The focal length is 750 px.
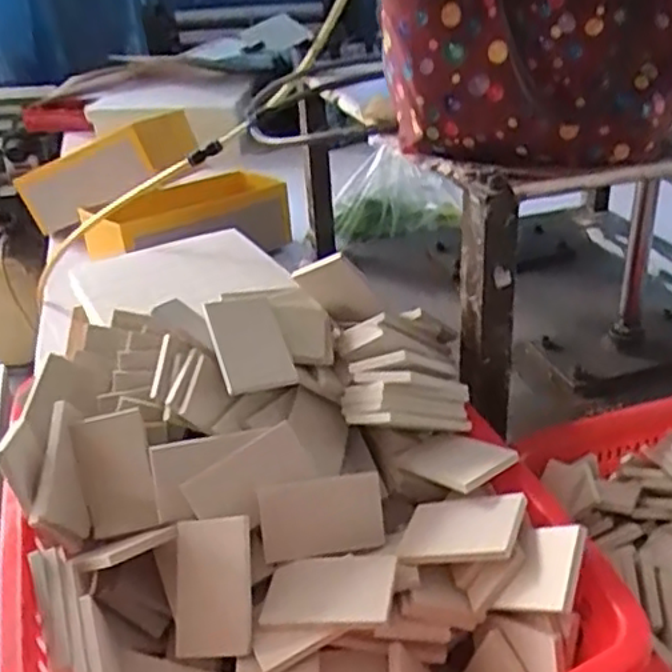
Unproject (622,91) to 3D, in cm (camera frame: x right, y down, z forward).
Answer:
(21.4, -18.3, 55.1)

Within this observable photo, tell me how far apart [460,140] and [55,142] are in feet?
6.39

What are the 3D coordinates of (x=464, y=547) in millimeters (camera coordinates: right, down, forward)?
(87, 143, 507)

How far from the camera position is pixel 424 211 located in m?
1.18

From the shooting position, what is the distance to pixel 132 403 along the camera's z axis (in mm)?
590

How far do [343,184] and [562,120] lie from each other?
2.042 feet

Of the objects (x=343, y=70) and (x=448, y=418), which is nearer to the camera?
(x=448, y=418)

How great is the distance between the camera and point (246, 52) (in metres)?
2.22

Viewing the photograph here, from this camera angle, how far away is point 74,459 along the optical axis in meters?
0.57

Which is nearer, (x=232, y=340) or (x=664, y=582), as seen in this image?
(x=664, y=582)

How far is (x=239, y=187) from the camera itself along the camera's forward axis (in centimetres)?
123.1

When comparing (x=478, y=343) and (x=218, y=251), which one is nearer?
(x=478, y=343)

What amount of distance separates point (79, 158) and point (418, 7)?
3.017 ft

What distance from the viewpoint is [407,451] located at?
1.987ft

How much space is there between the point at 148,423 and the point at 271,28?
6.075ft

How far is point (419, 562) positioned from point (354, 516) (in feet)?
0.20

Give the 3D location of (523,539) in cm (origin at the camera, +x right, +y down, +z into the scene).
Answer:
(12.8, 13.9, 51.0)

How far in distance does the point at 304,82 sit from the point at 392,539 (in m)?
0.60

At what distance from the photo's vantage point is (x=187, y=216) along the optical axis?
1.17 metres

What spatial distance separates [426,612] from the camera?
518 millimetres

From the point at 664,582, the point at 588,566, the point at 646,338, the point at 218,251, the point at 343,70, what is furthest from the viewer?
the point at 218,251

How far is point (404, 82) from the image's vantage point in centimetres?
58.4

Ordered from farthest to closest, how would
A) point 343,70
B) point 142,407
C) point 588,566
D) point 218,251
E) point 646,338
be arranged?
point 218,251
point 343,70
point 646,338
point 142,407
point 588,566
